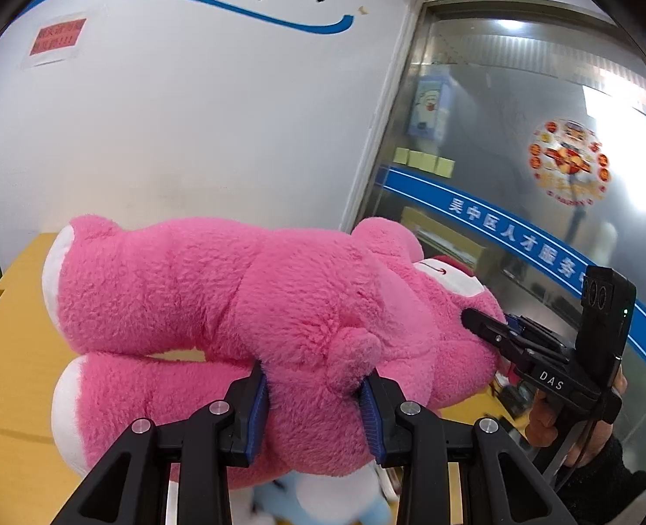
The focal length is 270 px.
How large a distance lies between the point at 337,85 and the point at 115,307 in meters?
1.13

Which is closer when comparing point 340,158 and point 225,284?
point 225,284

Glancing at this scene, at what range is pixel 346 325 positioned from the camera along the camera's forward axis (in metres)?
0.10

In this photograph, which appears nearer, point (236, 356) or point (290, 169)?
point (236, 356)

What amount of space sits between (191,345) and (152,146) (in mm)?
936

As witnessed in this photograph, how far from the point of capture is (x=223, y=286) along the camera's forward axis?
0.367 ft

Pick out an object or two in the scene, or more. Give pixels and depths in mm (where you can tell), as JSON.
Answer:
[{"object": "big pink plush bear", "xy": [252, 300], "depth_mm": 107}, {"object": "glass partition", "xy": [512, 169]}]

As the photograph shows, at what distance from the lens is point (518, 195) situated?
0.71 metres

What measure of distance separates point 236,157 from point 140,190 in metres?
0.38

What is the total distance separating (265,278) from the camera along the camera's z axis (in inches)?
4.39

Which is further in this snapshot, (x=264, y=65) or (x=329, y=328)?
(x=264, y=65)

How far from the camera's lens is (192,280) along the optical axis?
10.9cm

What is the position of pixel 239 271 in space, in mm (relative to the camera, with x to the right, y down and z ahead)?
(-37, 4, 115)

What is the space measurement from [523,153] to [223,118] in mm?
1056

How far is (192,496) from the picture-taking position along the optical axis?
3.5 centimetres

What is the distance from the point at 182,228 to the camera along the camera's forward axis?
119 mm

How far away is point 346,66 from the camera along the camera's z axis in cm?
89.4

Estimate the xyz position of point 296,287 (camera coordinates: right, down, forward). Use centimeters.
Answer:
(-1.0, 1.0, 10.7)
